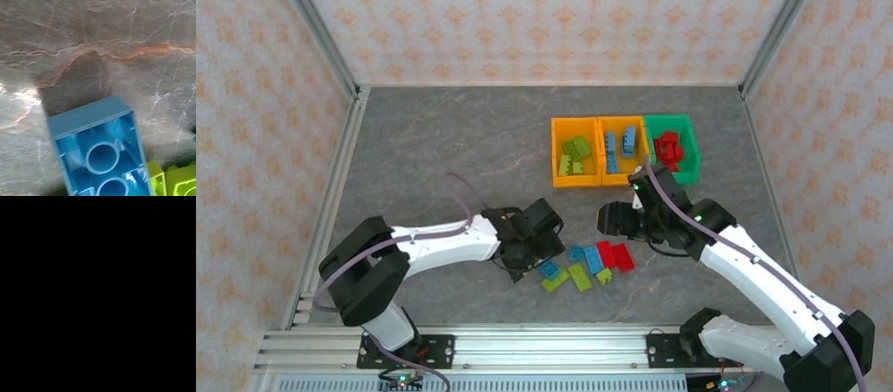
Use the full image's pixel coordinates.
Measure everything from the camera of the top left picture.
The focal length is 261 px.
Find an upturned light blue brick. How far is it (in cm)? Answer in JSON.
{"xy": [98, 167], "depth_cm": 9.8}
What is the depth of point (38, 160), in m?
0.119
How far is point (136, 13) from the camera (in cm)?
10.4
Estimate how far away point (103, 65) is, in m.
0.109
